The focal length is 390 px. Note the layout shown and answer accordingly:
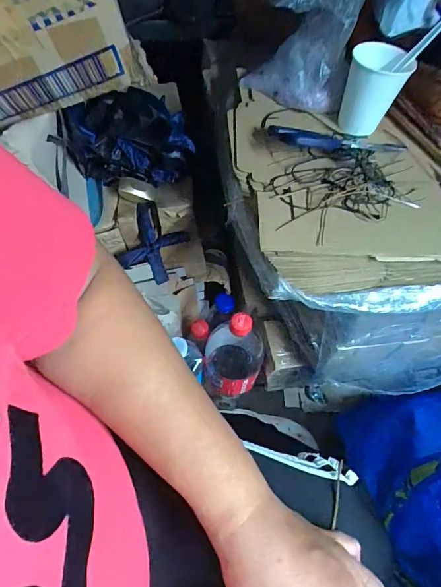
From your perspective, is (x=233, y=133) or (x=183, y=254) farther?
(x=183, y=254)

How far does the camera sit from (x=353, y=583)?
24.2 centimetres

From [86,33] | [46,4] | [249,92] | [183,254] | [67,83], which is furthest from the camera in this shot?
[183,254]

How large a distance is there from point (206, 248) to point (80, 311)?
1.453 ft

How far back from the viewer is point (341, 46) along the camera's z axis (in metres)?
0.468

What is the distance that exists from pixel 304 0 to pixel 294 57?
0.196ft

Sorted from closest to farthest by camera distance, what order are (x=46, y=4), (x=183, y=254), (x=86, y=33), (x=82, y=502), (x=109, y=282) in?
(x=82, y=502) < (x=109, y=282) < (x=46, y=4) < (x=86, y=33) < (x=183, y=254)

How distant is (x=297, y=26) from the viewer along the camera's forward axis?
51.1cm

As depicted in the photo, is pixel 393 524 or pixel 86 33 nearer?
pixel 86 33

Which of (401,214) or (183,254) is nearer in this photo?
(401,214)

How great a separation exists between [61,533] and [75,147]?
0.501 meters

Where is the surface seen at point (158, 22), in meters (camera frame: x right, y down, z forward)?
(-0.115, -0.505, 0.735)

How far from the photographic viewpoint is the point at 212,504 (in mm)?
245

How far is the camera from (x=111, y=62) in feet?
1.396

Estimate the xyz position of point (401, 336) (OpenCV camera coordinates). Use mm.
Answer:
(231, 55, 505)

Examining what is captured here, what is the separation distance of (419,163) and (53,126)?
0.453m

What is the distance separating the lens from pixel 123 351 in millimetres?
256

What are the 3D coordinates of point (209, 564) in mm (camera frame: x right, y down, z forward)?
(-8, 201, 293)

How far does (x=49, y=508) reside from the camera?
148mm

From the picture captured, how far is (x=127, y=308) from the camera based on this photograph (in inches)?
10.55

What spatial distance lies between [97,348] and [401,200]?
377 millimetres

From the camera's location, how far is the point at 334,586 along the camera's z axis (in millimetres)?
233

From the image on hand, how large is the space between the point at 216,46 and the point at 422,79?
449 mm
